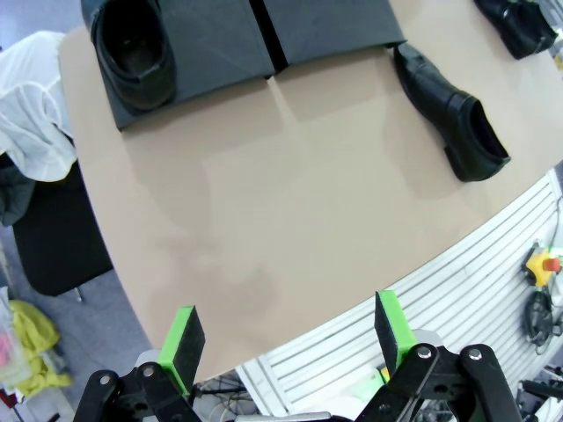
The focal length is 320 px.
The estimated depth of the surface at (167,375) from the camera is ten centimetres.
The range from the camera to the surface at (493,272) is sixty-six centimetres.
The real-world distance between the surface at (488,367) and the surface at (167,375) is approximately eleven centimetres.
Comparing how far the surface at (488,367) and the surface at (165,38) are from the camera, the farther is the surface at (165,38).
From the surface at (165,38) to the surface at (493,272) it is eighty-one centimetres.
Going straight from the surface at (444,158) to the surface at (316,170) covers twenty-four centimetres.
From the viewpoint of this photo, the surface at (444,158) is fifty centimetres away.
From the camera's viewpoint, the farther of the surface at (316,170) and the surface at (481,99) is the surface at (481,99).
